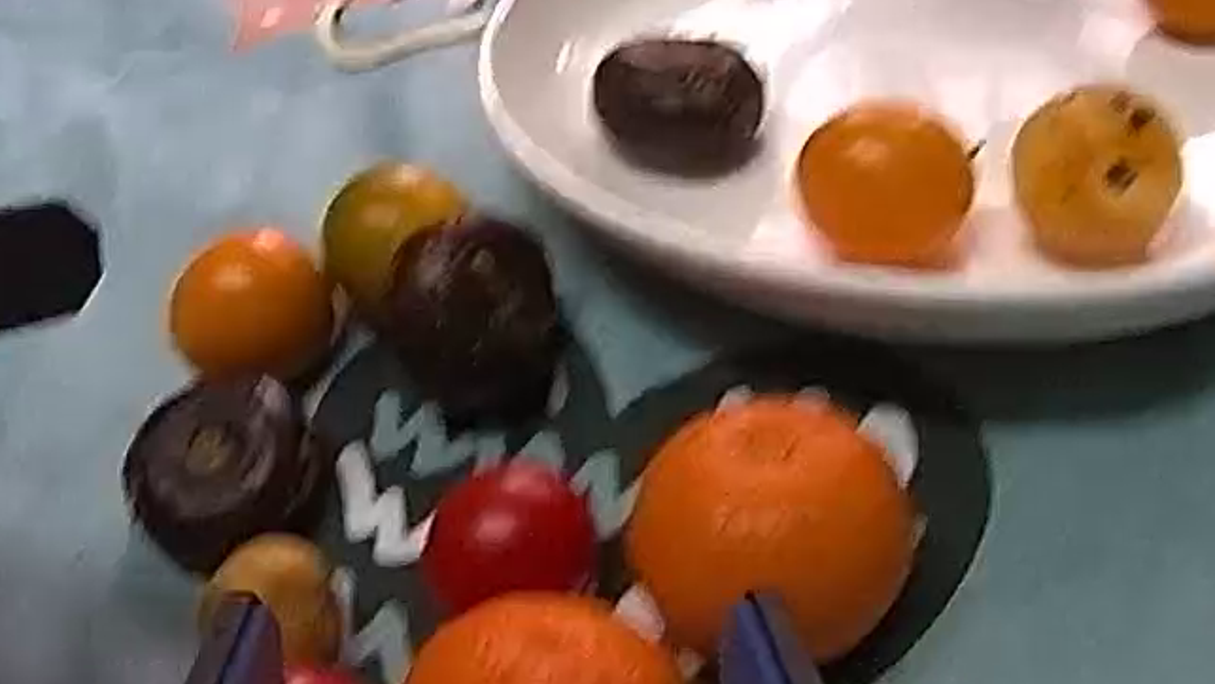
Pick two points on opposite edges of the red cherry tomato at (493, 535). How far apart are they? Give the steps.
Actual size ≈ 2.9 cm
Edges: (424, 548), (589, 519)
Size in the image = sqrt((589 - 424)^2 + (548 - 519)^2) = 168 px
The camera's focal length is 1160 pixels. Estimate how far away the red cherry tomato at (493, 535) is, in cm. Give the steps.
Depth = focal length * actual size / size in the image = 1160 * 2.9 / 168 = 20.0 cm
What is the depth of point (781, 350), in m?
0.239
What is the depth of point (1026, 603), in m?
0.179
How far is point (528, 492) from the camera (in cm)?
19.7
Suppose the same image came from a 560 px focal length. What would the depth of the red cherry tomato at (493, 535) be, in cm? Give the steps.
Depth = focal length * actual size / size in the image = 560 * 2.9 / 168 = 9.7 cm
